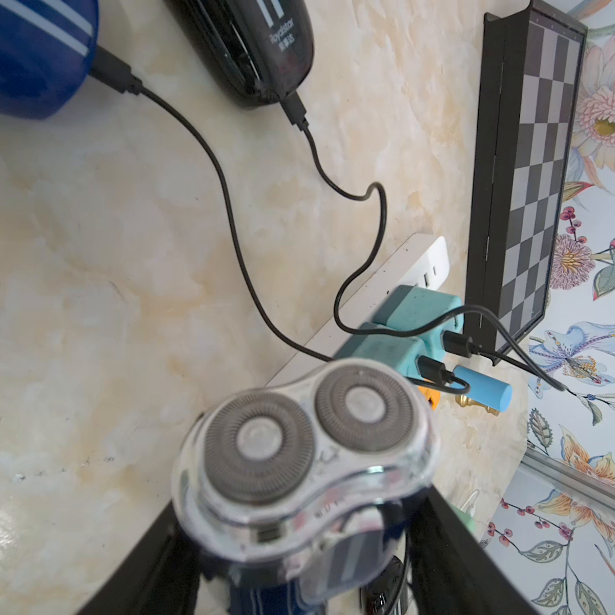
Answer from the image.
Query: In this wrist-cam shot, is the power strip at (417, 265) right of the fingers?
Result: Yes.
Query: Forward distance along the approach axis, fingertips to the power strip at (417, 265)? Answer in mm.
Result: 182 mm ahead.
